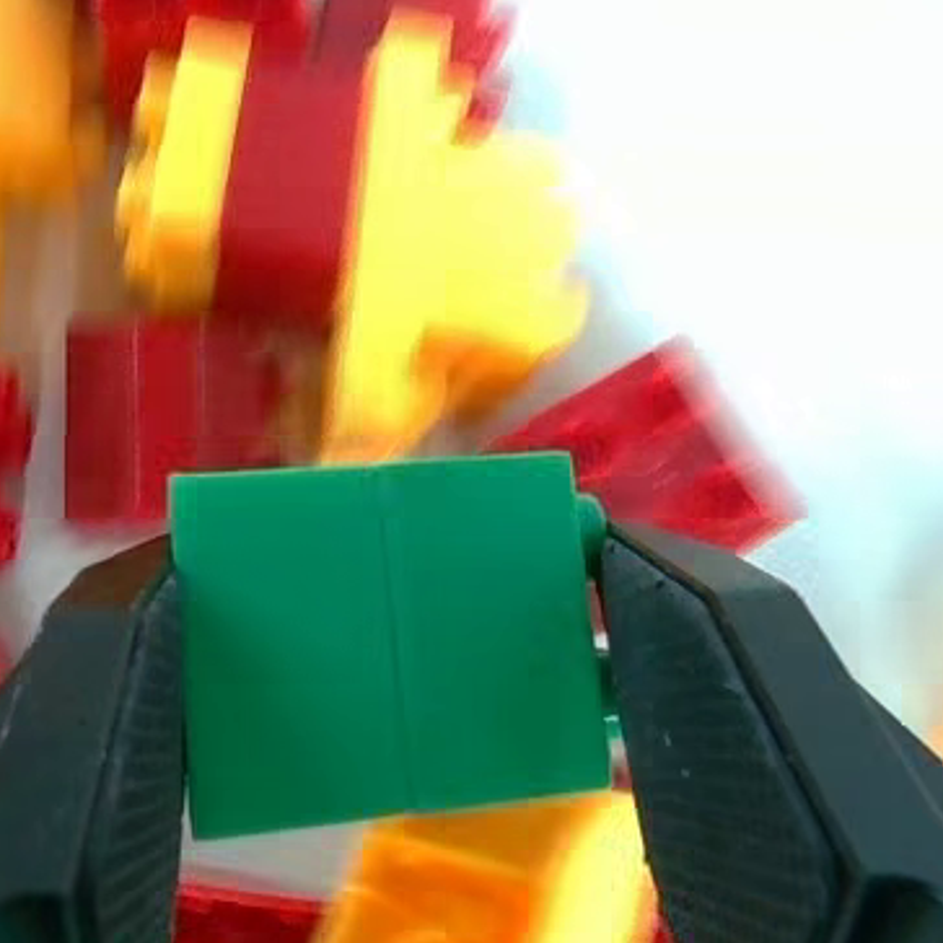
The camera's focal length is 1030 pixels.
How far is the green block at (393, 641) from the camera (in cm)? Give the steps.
Real size ≈ 3.1 cm
Edges: (383, 465), (404, 814)
Size in pixels = √((404 - 383)² + (814 - 465)²) = 350 px
Distance = focal length · real size / size in pixels = 1030 · 3.1 / 350 = 9.1 cm
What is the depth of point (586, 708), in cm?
9.3
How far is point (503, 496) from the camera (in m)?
0.10
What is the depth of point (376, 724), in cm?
9.1
